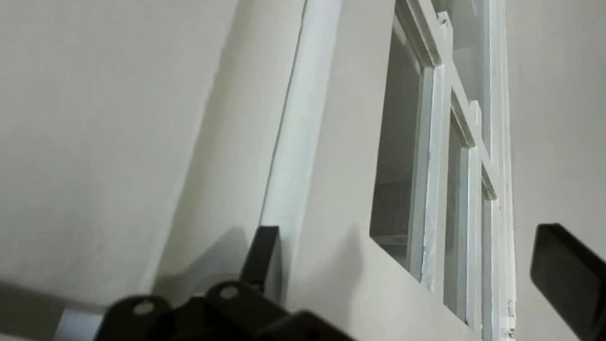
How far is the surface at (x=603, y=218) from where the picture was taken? I'd estimate 57.5 cm.
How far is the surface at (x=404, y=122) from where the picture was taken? I'd estimate 34.7 cm.
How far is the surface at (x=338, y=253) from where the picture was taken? I'd estimate 19.1 cm.
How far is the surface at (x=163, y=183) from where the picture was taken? I'd estimate 13.4 cm.
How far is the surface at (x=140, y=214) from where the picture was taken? I'd estimate 12.7 cm.
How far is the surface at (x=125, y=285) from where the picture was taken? I'd estimate 12.2 cm.
